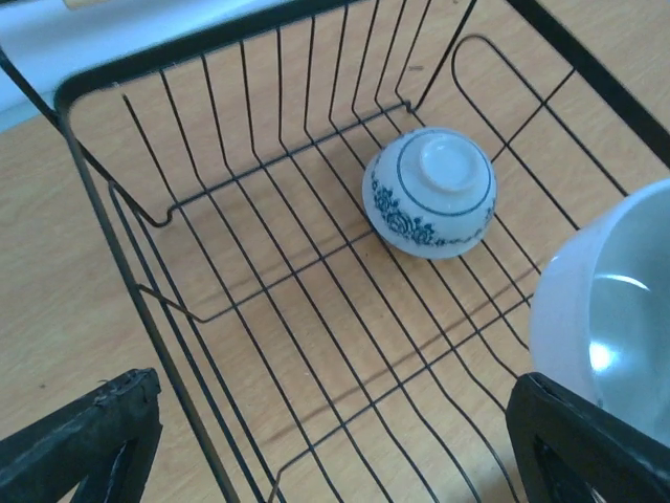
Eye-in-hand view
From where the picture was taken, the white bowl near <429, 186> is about 12.2 inches away.
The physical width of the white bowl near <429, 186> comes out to 4.2 inches.
